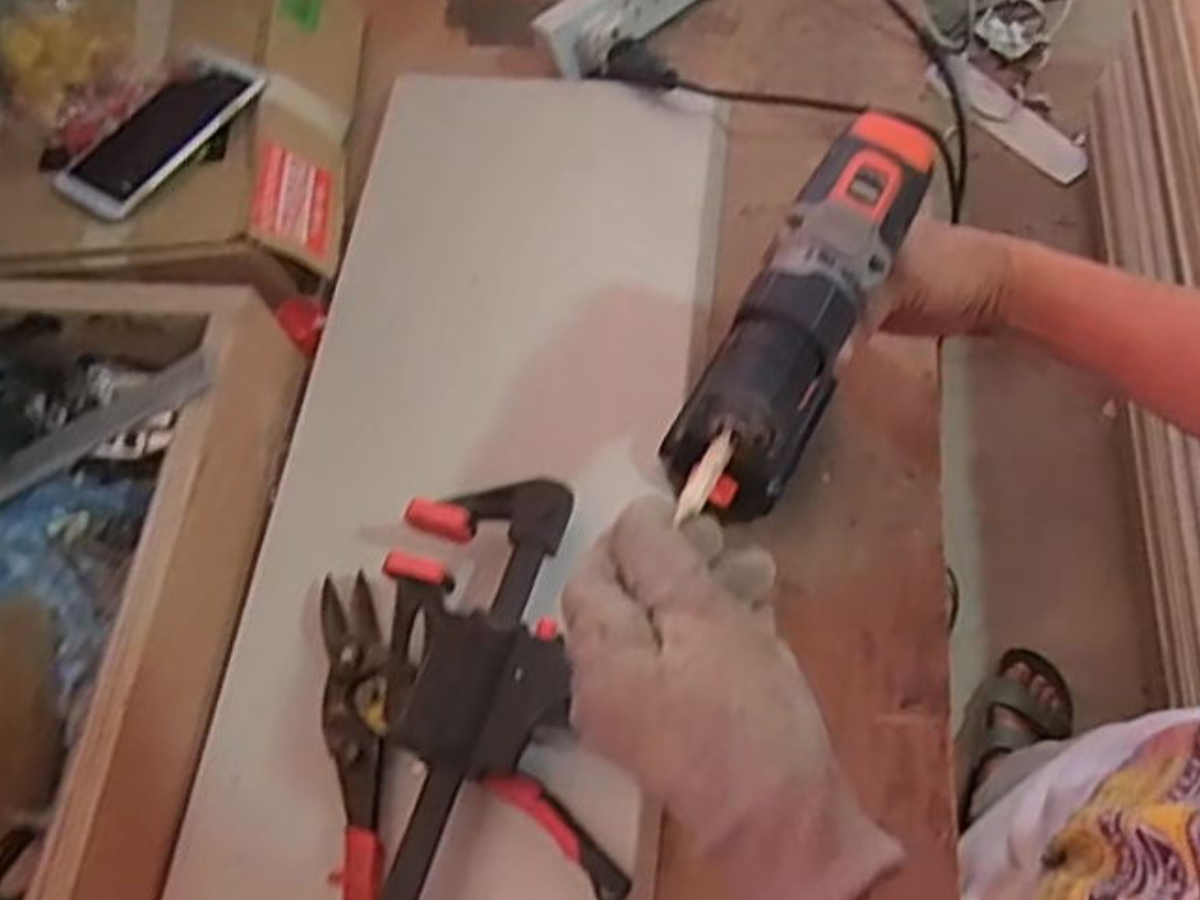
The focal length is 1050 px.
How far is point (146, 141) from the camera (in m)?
0.700
